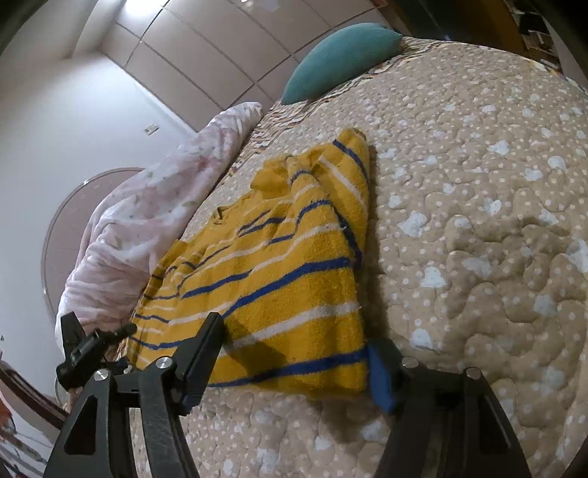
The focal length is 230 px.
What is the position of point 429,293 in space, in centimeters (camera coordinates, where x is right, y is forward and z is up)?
(7.0, 10.3, -2.7)

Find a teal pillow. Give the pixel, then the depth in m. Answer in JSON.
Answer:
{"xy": [340, 57], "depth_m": 0.509}

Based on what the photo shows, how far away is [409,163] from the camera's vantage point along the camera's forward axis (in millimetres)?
175

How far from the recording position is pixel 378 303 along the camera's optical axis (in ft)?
0.404

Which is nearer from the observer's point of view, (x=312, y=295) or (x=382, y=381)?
(x=382, y=381)

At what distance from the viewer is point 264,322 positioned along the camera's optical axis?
10.1 centimetres

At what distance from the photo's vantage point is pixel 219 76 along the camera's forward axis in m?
1.683

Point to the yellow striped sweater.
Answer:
(275, 274)

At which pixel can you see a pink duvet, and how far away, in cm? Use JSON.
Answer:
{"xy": [147, 236], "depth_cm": 63.7}

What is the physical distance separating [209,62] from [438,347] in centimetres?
235.9

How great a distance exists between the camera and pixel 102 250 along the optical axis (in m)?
0.571

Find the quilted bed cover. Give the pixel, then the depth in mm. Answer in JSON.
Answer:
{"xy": [480, 221], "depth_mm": 102}

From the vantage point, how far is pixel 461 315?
85mm

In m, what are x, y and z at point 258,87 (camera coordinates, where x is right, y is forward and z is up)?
(-0.309, 1.790, 1.385)

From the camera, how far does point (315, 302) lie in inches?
3.59

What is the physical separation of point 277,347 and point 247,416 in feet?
0.281

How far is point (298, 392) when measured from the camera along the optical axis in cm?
8.2

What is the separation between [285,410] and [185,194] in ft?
2.544

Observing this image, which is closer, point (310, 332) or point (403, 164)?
point (310, 332)

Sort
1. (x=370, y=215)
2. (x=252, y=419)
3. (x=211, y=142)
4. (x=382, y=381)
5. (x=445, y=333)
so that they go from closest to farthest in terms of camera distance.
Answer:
(x=382, y=381) < (x=445, y=333) < (x=252, y=419) < (x=370, y=215) < (x=211, y=142)

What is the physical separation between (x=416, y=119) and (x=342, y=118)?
179 mm
